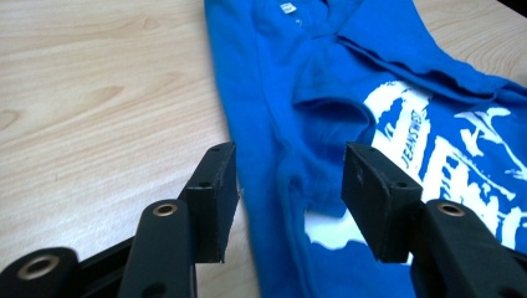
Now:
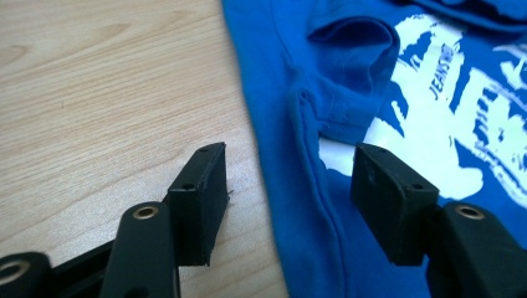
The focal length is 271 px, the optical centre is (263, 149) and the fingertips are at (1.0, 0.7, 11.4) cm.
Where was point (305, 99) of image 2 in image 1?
[293, 186]
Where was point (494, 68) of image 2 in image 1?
[455, 136]
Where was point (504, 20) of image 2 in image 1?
[462, 92]
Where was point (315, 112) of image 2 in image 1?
[301, 192]
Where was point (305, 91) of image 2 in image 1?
[293, 177]
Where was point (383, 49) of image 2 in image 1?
[361, 130]
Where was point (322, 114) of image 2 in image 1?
[308, 192]
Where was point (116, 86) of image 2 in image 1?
[110, 155]
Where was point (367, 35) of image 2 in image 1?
[346, 114]
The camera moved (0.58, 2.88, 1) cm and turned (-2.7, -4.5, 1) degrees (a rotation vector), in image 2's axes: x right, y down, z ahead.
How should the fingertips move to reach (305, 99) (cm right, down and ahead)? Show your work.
Same point in image 1: (293, 186)
Lens distortion: small
Without the rotation = (293, 186) rotated by (2.7, 4.5, -1) degrees = (315, 173)
Shift in y = 173 − 99 = 74 px
Pixels from centre = 173 − 149 = 24 px
Depth = (focal length × move down − pixels from centre × move ahead) ÷ shift = (271 × 2.88 − 24 × 1) ÷ 74 = (780.48 − 24) ÷ 74 = 756.48 ÷ 74 = 10.2 cm
Right of the camera = (x − centre x) × depth ÷ focal length = (305 − 263) × 10.2 ÷ 271 = 1.6 cm
Down from the camera = (y − centre y) × depth ÷ focal length = (99 − 149) × 10.2 ÷ 271 = -1.9 cm
Offset = (right, down, depth) − fingertips = (1.6, -1.9, 10.2) − (1.0, 0.7, 11.4) = (0.6, -2.6, -1.2) cm
Would the fingertips close on that exact spot? no
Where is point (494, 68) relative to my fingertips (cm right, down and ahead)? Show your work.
Same point in image 1: (455, 136)
Lens distortion: small
Without the rotation = (455, 136) rotated by (2.7, 4.5, -1) degrees = (489, 118)
Shift in y = 118 − 68 = 50 px
Pixels from centre = 118 − 149 = -31 px
Depth = (focal length × move down − pixels from centre × move ahead) ÷ shift = (271 × 2.88 − (-31) × 1) ÷ 50 = (780.48 − (-31)) ÷ 50 = 811.48 ÷ 50 = 16.2 cm
Right of the camera = (x − centre x) × depth ÷ focal length = (494 − 263) × 16.2 ÷ 271 = 13.8 cm
Down from the camera = (y − centre y) × depth ÷ focal length = (68 − 149) × 16.2 ÷ 271 = -4.8 cm
Offset = (right, down, depth) − fingertips = (13.8, -4.8, 16.2) − (1.0, 0.7, 11.4) = (12.8, -5.5, 4.8) cm
Would the fingertips close on that exact spot? no
